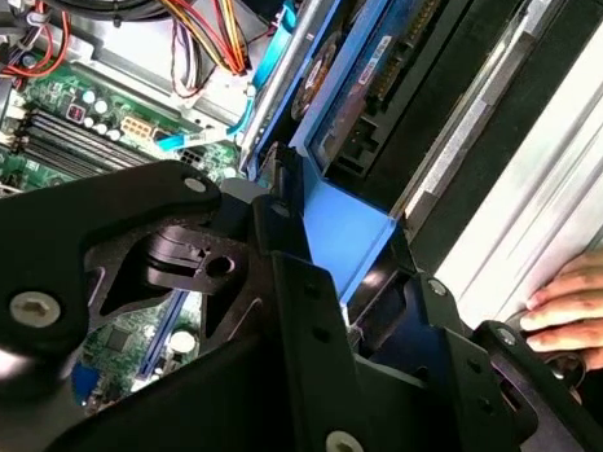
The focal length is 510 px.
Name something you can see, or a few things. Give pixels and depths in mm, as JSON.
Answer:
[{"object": "disk", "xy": [362, 73], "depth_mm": 139}]

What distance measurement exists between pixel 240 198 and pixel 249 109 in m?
0.194

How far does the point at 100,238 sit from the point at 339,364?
4.3cm

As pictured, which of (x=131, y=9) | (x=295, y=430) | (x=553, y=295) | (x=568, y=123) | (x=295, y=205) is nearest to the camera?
(x=295, y=430)

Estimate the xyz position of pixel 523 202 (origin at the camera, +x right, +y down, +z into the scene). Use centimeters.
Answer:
(18.2, -1.9, 41.9)

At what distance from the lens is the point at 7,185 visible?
35.1 cm

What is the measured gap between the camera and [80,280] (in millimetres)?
72

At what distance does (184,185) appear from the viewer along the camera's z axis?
105 mm

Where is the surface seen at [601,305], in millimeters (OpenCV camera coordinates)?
(239, 63, 404)

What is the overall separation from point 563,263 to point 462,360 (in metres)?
0.399

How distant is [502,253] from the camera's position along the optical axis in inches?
17.07

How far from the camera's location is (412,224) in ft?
0.761

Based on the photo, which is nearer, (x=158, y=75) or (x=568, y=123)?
(x=158, y=75)

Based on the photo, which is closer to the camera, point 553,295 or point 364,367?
point 364,367

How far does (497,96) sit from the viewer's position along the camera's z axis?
21.3 centimetres

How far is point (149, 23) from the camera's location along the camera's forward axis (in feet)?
1.129

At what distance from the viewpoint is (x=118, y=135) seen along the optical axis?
346 mm

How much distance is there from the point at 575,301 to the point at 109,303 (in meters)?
0.406
